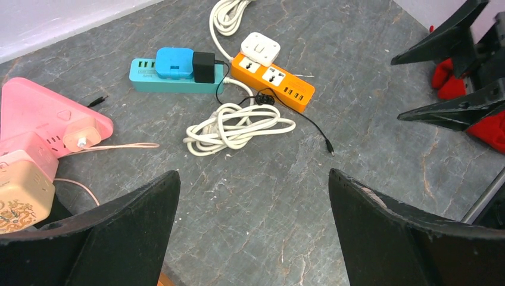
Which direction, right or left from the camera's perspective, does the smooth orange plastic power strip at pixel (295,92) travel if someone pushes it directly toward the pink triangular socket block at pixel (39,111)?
Left
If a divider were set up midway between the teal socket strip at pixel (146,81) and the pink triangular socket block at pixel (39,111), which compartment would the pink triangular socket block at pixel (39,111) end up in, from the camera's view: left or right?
Left
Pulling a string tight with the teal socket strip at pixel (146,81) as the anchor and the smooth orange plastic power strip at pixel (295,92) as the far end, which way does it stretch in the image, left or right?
Right
